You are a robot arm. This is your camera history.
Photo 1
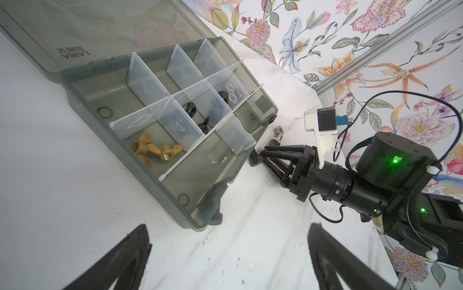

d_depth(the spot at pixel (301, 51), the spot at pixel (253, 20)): 5.5 inches
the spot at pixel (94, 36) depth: 9.1 inches
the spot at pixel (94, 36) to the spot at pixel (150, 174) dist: 8.5 inches
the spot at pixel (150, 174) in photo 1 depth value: 6.2 inches
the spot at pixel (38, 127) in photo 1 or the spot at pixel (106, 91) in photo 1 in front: The spot at pixel (38, 127) in photo 1
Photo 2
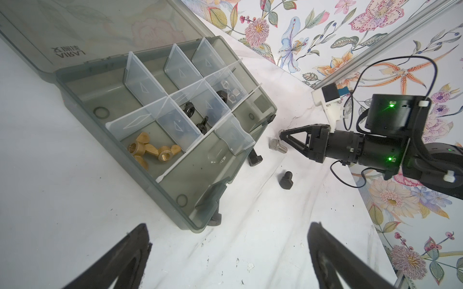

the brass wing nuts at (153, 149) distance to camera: 8.1 inches
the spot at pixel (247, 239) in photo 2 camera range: 9.8 inches
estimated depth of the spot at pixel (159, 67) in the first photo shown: 10.4 inches
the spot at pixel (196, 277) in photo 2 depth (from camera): 7.5 inches
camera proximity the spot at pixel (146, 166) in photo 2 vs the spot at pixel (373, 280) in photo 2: The spot at pixel (373, 280) in photo 2
